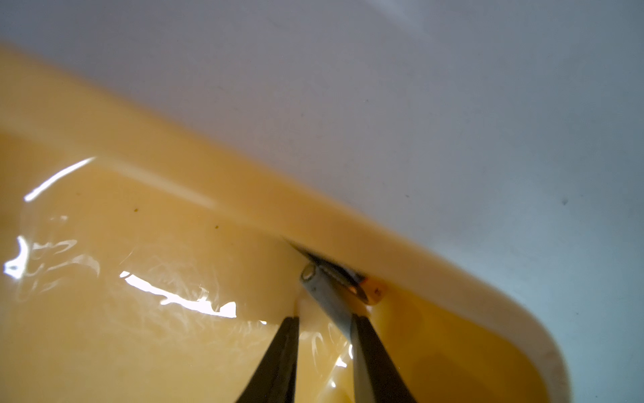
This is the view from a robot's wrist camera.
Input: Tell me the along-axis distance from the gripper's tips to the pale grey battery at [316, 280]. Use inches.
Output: 0.3 inches
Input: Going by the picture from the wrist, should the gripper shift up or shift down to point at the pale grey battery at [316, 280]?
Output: Up
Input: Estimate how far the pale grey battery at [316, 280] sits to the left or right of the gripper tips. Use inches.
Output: 0.1 inches to the left
